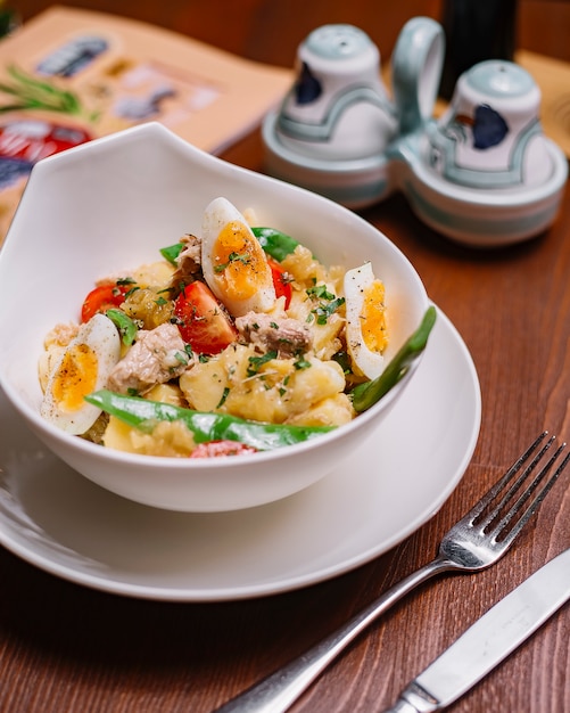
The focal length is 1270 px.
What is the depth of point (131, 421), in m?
0.474
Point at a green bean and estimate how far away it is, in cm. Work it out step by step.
Location: (204, 421)
Edge pixels: (85, 399), (331, 428)
Apparent size = sqrt((331 - 85)^2 + (428 - 399)^2) = 248 px
True size: about 9.2 cm
Depth = focal length * true size / apparent size = 1270 * 9.2 / 248 = 47.1 cm
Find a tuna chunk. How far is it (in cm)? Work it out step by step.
Location: (150, 360)
Edge pixels: (112, 390), (181, 337)
Apparent size = sqrt((181 - 112)^2 + (390 - 337)^2) = 87 px
True size: about 3.4 cm
Depth = focal length * true size / apparent size = 1270 * 3.4 / 87 = 49.6 cm
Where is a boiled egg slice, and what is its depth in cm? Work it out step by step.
Location: (81, 376)
Edge pixels: (59, 427), (107, 317)
Apparent size = sqrt((107 - 59)^2 + (427 - 317)^2) = 120 px
True size: about 4.8 cm
Depth = focal length * true size / apparent size = 1270 * 4.8 / 120 = 50.8 cm
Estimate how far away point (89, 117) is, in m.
0.809
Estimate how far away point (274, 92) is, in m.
0.831
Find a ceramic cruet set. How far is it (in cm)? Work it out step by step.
Location: (411, 145)
Edge pixels: (288, 92), (563, 186)
Apparent size = sqrt((563 - 288)^2 + (186 - 92)^2) = 291 px
True size: about 16.1 cm
Depth = focal length * true size / apparent size = 1270 * 16.1 / 291 = 70.3 cm
